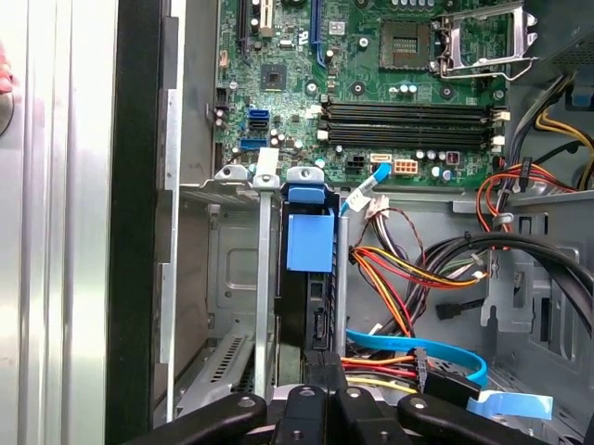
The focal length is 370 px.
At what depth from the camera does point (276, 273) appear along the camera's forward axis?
177 mm

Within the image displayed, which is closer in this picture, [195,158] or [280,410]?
[280,410]

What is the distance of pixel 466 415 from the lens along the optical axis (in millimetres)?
98

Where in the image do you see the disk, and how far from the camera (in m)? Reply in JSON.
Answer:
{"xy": [309, 242], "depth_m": 0.169}

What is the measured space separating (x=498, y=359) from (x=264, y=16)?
346 mm

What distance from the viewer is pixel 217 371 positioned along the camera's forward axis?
0.23 meters

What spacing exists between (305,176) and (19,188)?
304 mm

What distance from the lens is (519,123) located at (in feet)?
1.01

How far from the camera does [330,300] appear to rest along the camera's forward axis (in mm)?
179

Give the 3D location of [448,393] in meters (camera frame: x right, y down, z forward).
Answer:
(0.049, 0.054, 0.119)

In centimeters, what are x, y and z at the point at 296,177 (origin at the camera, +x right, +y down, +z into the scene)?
(0.0, -2.3, 16.7)

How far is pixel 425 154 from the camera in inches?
12.00

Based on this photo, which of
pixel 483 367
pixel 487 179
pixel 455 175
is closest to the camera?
pixel 483 367

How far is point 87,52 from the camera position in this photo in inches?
12.94

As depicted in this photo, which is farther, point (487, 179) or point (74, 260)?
point (74, 260)

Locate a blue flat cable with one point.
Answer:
(442, 351)

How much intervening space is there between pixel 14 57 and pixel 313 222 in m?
0.34

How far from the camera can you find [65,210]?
0.33 meters

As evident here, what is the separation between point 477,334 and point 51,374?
0.39 metres
